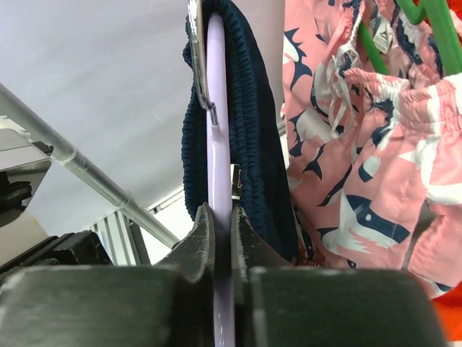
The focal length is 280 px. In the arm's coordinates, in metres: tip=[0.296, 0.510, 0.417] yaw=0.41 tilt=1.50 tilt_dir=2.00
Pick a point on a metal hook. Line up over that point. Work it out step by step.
Metal hook: pixel (196, 34)
Where the gripper would land: (226, 213)
Offset right in the picture ≈ 0.001 m
Offset up in the picture ≈ 0.080 m
Picture right, in the arm's axes = (cos(yaw), sin(yaw)) = (cos(0.41), sin(0.41)) = (0.917, 0.399)
Picture up, in the arm's axes = (-sin(yaw), cos(yaw)) = (-0.399, 0.917)
Move = offset right * picture right + offset up * picture up = 0.001 * (0.917, 0.399) + 0.080 * (-0.399, 0.917) = (-0.031, 0.074) m
Target = tip + move = (0.296, 0.510) + (-0.031, 0.074) = (0.265, 0.584) m
Distance to move = sqrt((-0.031)^2 + 0.074^2) = 0.080 m
Lined up before the move (within 0.02 m)? 0.080 >= 0.02, so no
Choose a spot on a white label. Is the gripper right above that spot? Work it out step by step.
White label: pixel (384, 36)
Where the gripper would land: (226, 213)
Offset right in the picture ≈ 0.131 m
Offset up in the picture ≈ 0.162 m
Picture right, in the arm's axes = (cos(yaw), sin(yaw)) = (cos(0.41), sin(0.41)) = (0.917, 0.399)
Picture up, in the arm's axes = (-sin(yaw), cos(yaw)) = (-0.399, 0.917)
Move = offset right * picture right + offset up * picture up = 0.131 * (0.917, 0.399) + 0.162 * (-0.399, 0.917) = (0.055, 0.201) m
Target = tip + move = (0.296, 0.510) + (0.055, 0.201) = (0.351, 0.711) m
Distance to move = sqrt(0.055^2 + 0.201^2) = 0.208 m
Lined up (within 0.02 m)? 0.208 >= 0.02, so no
